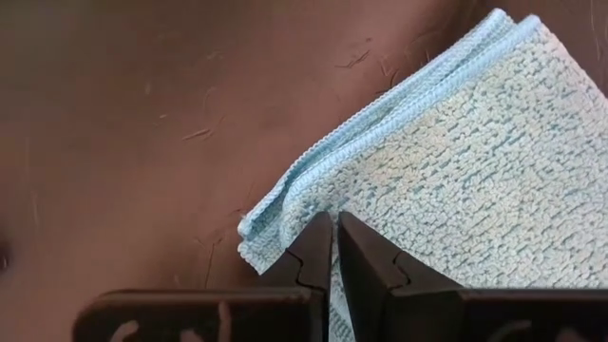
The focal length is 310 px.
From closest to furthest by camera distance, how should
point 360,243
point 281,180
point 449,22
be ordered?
1. point 360,243
2. point 281,180
3. point 449,22

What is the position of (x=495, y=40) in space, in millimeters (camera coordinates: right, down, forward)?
(74, -52, 119)

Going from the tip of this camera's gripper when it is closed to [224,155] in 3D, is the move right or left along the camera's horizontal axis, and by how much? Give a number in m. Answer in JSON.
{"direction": "left", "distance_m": 0.044}

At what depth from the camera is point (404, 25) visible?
0.142 meters

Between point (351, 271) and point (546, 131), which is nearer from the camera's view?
point (351, 271)

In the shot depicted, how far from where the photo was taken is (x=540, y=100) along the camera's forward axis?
0.120m

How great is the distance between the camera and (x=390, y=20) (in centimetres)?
14.1

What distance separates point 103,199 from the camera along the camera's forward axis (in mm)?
121

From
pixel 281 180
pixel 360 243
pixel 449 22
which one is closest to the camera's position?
pixel 360 243

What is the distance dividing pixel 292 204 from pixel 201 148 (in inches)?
1.80

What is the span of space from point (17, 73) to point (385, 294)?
163 millimetres

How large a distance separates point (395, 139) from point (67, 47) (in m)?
0.142

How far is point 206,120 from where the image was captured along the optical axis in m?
0.129

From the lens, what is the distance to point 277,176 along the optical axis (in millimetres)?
127

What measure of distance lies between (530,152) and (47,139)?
194mm

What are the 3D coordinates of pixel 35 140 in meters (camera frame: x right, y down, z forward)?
(-0.109, -0.013, 0.122)

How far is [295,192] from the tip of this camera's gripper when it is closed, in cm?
1.9

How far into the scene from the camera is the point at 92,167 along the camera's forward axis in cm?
12.2

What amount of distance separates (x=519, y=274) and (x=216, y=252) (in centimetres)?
12.0

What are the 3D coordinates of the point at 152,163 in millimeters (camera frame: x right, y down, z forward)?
(-63, -4, 124)

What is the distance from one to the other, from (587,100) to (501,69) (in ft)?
0.123

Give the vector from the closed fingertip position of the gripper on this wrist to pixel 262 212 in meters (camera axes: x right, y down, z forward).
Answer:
(-0.026, -0.005, 0.003)

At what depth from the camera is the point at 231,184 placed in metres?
0.125

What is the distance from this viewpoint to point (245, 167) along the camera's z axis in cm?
12.7

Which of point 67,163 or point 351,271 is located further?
point 67,163

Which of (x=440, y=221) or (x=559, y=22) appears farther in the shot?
(x=559, y=22)

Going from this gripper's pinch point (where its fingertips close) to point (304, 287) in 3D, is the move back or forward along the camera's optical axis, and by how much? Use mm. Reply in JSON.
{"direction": "back", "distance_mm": 52}
